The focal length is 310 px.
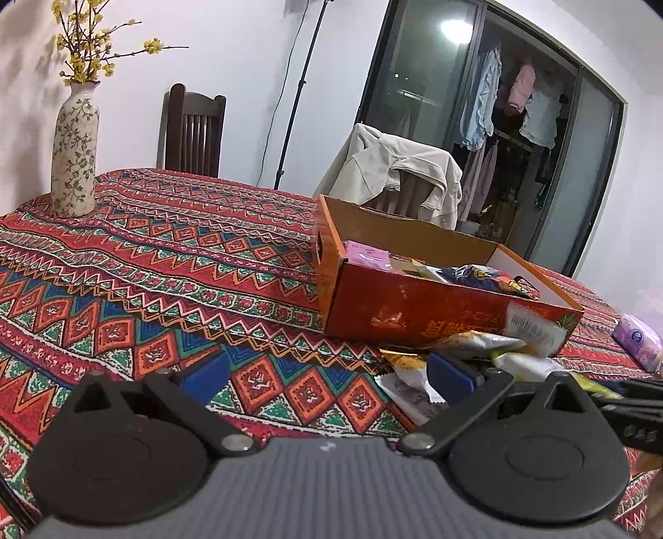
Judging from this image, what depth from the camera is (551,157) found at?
263.5 centimetres

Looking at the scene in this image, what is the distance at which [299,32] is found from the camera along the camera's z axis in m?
1.374

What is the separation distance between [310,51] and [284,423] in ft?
6.223

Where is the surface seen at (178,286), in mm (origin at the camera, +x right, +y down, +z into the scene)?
(-137, 10, 258)

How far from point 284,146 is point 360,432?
1.777m

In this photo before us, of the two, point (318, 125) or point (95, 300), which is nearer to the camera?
point (95, 300)

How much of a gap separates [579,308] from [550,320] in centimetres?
7.1

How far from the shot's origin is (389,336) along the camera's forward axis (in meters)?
0.262

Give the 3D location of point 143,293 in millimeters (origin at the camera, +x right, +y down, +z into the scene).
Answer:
(-162, 15, 236)

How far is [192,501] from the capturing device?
0.039 meters

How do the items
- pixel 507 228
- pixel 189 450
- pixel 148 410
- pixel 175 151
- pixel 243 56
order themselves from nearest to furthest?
pixel 189 450, pixel 148 410, pixel 175 151, pixel 243 56, pixel 507 228

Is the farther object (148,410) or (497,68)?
(497,68)

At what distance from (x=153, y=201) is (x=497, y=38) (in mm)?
2968

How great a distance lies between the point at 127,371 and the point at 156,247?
0.192m

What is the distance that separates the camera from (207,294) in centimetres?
26.6

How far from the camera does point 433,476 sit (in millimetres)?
49

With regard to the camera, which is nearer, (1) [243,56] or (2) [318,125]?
(1) [243,56]

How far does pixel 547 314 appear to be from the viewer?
0.900 ft

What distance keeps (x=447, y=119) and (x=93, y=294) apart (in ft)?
7.220

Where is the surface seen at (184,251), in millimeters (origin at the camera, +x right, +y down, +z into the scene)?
(-163, -28, 323)

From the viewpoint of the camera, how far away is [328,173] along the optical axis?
1225 millimetres

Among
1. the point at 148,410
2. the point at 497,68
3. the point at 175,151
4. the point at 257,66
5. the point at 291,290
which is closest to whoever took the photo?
the point at 148,410

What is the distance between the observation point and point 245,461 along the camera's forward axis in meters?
0.053
